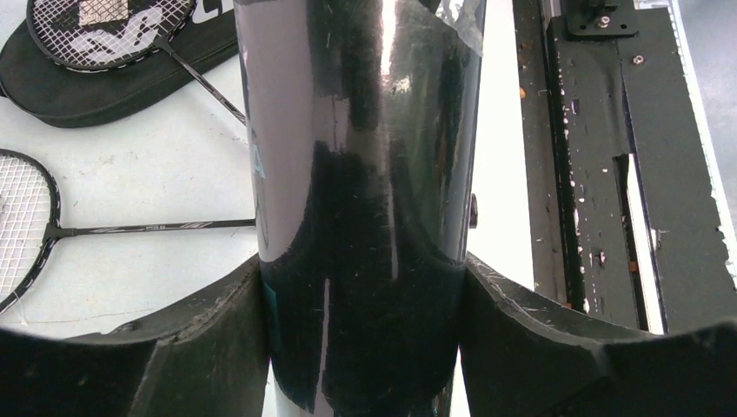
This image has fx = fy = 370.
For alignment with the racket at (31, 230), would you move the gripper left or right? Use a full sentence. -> Compared with the jaws, the racket at (31, 230) is off to the left.
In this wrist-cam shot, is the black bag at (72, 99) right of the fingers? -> nope
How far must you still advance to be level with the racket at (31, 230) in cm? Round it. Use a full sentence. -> Moving straight along its axis, the tool tip reaches the level of the racket at (31, 230) after 14 cm.
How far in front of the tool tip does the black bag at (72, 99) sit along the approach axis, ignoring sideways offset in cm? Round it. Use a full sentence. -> For the fingertips to be even with the black bag at (72, 99), the arm must advance 27 cm.
